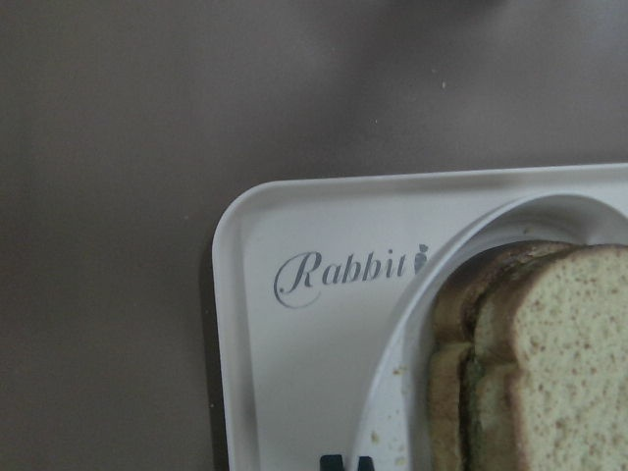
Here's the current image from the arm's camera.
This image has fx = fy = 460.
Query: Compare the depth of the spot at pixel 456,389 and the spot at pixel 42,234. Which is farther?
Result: spot at pixel 42,234
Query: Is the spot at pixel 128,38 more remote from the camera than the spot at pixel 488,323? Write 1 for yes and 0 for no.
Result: 1
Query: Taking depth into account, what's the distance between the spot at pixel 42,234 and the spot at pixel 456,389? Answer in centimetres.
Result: 18.9
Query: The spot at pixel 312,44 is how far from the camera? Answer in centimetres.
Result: 24.9
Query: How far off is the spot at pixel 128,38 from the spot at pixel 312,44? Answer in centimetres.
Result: 9.4
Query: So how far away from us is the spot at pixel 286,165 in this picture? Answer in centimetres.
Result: 24.0
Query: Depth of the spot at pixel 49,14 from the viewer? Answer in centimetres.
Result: 21.6
